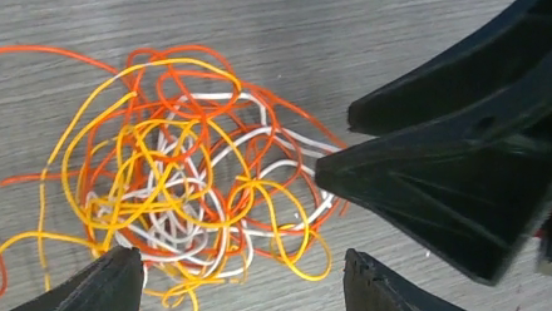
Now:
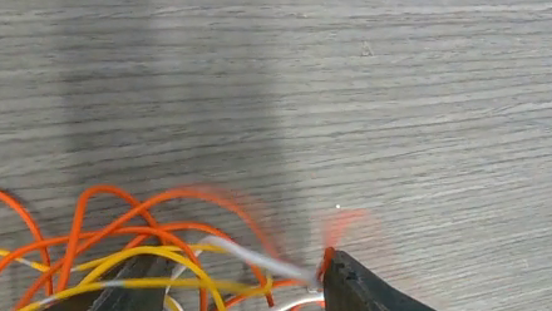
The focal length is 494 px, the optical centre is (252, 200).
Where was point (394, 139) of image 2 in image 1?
[306, 31]
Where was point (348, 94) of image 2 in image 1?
[270, 5]
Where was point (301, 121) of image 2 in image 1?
[245, 23]
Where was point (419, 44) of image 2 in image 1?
out of view
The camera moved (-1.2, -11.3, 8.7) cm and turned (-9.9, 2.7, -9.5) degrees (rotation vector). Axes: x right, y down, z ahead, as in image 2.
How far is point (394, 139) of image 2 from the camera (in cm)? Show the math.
Match in image 1: (306, 31)
Lens distortion: small
With the camera's turn undone = (306, 31) rotated by (9.9, -2.7, 9.5) degrees = (322, -59)
Parallax in y = -59 − 139 = -198 px
Pixels from centre = -59 − 200 = -259 px
Depth = (focal length × move down − pixels from centre × move ahead) / parallax = (494 × (-11.3) − (-259) × 8.7) / (-198) = (-5582.2 − (-2253.3)) / (-198) = -3328.9 / (-198) = 16.8 cm
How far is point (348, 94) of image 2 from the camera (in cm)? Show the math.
Match in image 1: (270, 5)
Lens distortion: small
With the camera's turn undone = (270, 5) rotated by (9.9, -2.7, 9.5) degrees = (290, -97)
Parallax in y = -97 − 94 = -191 px
Pixels from centre = -97 − 200 = -297 px
Depth = (focal length × move down − pixels from centre × move ahead) / parallax = (494 × (-11.3) − (-297) × 8.7) / (-191) = (-5582.2 − (-2583.9)) / (-191) = -2998.3 / (-191) = 15.7 cm
